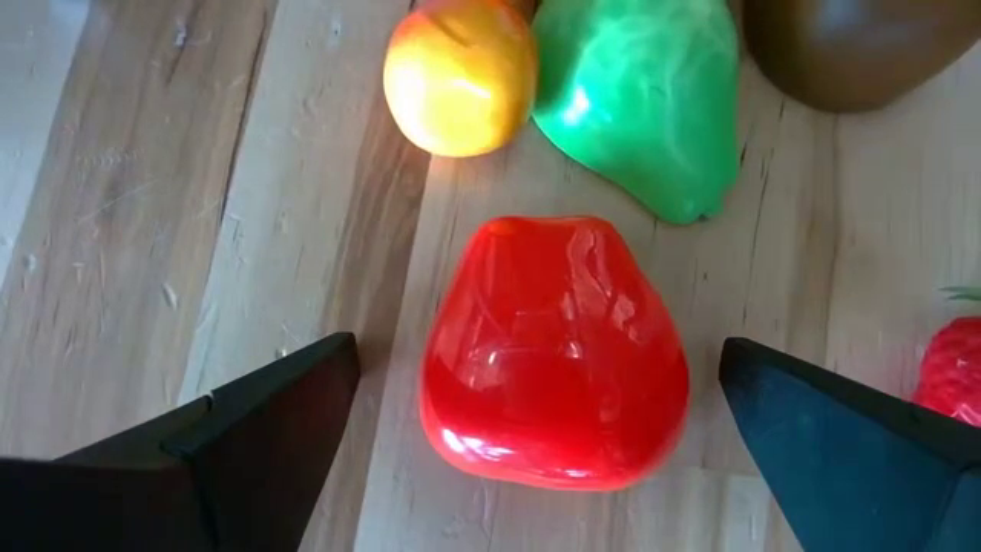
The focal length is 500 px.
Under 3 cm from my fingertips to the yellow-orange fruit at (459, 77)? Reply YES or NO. NO
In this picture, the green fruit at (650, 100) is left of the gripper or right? right
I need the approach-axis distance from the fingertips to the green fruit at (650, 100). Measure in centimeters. 0.8 cm
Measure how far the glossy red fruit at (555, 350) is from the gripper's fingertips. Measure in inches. 0.9 in
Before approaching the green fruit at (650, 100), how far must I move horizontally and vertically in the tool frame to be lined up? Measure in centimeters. 2.1 cm right; 5.5 cm up
